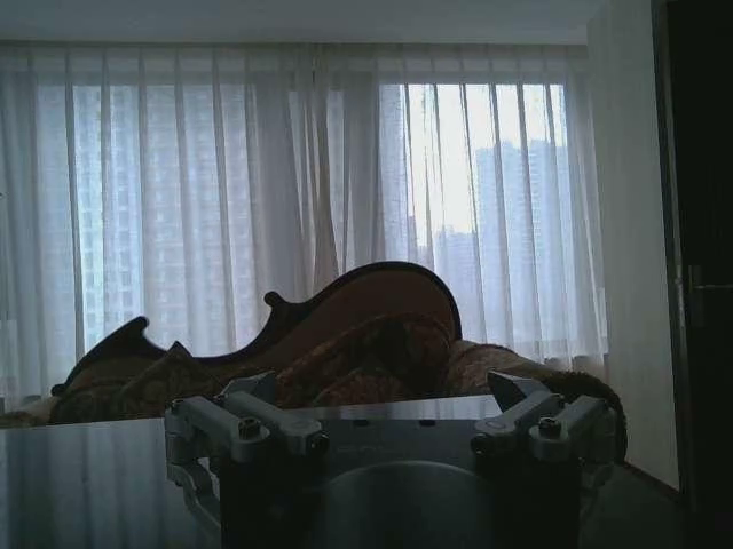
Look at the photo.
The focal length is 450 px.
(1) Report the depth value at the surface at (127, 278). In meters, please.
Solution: 2.377 m
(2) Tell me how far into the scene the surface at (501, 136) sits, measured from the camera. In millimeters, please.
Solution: 2632 mm
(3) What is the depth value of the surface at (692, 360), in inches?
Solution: 64.5 in
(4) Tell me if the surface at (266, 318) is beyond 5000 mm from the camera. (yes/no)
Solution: no
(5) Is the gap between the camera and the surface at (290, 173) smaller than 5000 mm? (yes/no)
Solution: yes
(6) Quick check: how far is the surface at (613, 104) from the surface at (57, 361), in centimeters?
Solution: 302.3 cm
